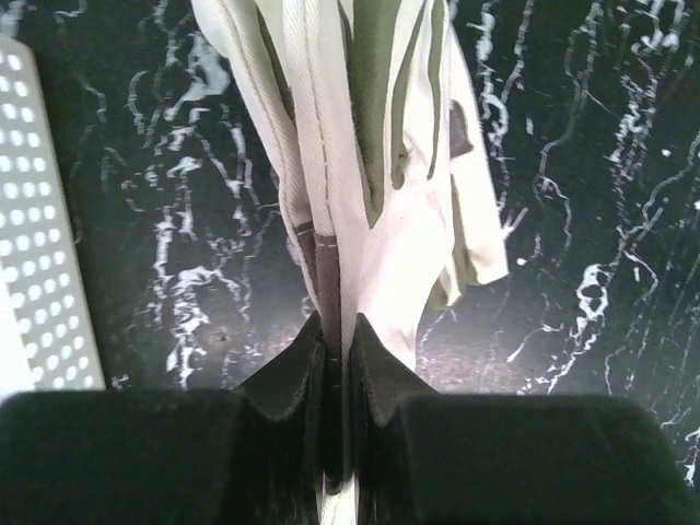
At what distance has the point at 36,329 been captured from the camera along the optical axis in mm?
256

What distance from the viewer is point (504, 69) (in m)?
0.287

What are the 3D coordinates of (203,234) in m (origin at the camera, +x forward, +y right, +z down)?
(0.302, -0.097, -0.022)

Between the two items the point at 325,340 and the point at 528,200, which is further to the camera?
the point at 528,200

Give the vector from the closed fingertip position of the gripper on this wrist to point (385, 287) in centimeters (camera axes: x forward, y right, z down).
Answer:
(0.2, 1.6, -1.1)

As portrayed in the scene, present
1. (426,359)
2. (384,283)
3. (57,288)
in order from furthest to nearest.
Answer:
(426,359)
(57,288)
(384,283)

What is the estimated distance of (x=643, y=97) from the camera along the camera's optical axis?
0.294m

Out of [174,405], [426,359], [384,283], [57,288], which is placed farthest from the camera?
[426,359]

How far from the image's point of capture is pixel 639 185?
30.6cm

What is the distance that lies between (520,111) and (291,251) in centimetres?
18.6

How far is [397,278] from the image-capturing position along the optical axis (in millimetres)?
156

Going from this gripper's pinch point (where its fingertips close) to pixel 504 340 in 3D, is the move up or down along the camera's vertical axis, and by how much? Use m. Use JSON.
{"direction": "down", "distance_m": 0.038}

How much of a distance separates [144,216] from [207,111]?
84mm

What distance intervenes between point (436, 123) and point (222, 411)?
144 millimetres

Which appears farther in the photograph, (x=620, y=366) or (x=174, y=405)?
(x=620, y=366)

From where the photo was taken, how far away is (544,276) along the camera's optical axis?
318mm

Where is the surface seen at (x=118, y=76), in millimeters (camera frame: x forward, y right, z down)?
(278, -146, -125)

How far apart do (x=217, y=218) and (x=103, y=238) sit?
0.082 meters

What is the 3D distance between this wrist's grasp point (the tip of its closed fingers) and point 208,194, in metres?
0.186

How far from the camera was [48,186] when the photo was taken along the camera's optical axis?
0.274m

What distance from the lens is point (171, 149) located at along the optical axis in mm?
289

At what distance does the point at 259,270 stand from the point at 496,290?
175 mm

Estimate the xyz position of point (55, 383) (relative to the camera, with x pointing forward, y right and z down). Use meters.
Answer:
(0.268, -0.181, 0.074)

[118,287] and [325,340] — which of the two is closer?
[325,340]

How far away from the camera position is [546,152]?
0.299 m

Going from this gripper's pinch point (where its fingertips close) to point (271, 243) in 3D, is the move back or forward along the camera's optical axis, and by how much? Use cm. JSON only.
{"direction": "forward", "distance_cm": 15.6}
